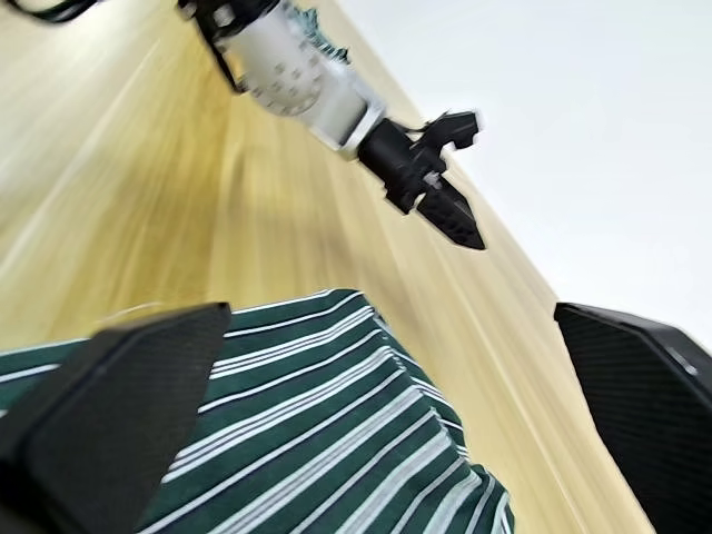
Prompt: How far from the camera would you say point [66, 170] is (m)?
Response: Point [66, 170] sits about 0.216 m away.

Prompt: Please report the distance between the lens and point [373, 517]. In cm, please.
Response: Around 19.5 cm.

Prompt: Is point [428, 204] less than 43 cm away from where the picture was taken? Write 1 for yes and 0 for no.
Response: 1

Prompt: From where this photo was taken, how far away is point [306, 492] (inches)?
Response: Point [306, 492] sits about 7.1 in away.

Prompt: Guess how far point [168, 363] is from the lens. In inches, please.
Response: The depth is 2.8 in.

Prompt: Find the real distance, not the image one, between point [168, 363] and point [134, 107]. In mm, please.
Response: It's about 336 mm.

